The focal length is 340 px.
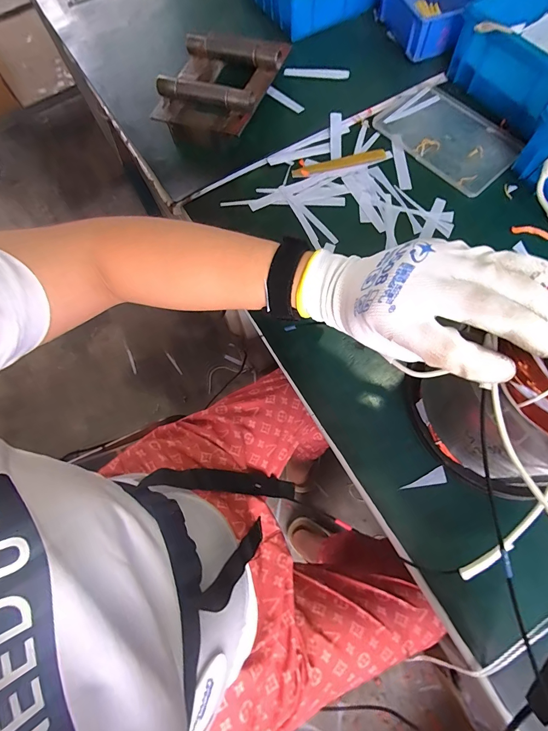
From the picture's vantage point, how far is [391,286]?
20.1 centimetres

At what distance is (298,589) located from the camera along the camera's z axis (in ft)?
1.705

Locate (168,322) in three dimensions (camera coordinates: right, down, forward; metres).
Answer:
(-0.368, -0.154, 1.218)

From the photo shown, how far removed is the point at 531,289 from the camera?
0.191 metres

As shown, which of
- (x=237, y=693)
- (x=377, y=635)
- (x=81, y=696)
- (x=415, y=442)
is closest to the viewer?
(x=81, y=696)

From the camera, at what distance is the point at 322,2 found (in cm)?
51.5

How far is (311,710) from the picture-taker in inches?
17.88

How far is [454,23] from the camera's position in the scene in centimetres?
47.8

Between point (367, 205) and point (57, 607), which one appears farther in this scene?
point (367, 205)

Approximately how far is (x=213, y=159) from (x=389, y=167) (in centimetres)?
24.5

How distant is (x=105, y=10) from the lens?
24.41 inches

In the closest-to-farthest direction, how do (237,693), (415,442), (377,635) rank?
(415,442), (237,693), (377,635)

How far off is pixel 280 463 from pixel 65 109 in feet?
6.206

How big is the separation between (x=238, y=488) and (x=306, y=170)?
459 millimetres

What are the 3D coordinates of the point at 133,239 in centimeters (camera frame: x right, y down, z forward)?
(-11.5, -10.4, 28.5)

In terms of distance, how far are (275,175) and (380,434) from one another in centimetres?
36.5

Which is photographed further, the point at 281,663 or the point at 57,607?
the point at 281,663

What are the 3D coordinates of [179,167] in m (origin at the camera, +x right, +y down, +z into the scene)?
(-0.131, -0.276, 0.479)

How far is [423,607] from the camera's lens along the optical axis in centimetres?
52.5

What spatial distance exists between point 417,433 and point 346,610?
33.0 cm

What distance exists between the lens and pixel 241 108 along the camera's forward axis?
17.60 inches

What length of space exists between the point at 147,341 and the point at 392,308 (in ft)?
3.805
